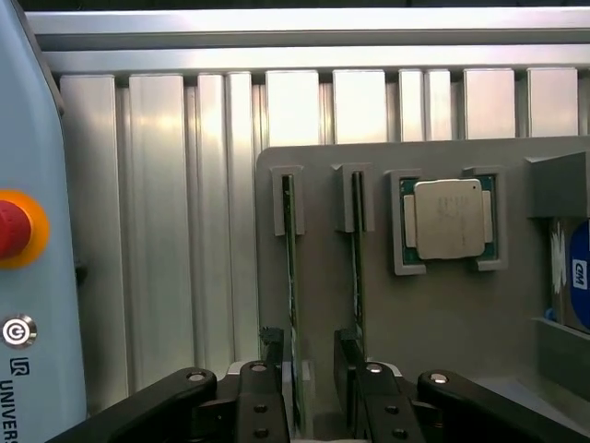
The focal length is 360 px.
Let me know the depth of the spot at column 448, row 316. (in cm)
21.3 centimeters

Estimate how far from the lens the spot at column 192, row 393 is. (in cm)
9.2 centimeters

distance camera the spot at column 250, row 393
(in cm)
9.2 centimeters

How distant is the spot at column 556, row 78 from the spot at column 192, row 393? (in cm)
26.4 centimeters

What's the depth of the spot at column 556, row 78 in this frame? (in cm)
22.1 centimeters

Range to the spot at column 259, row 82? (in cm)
22.0 centimeters

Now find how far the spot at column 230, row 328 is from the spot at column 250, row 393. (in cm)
13.1 centimeters

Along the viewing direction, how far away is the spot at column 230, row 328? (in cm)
21.8 centimeters

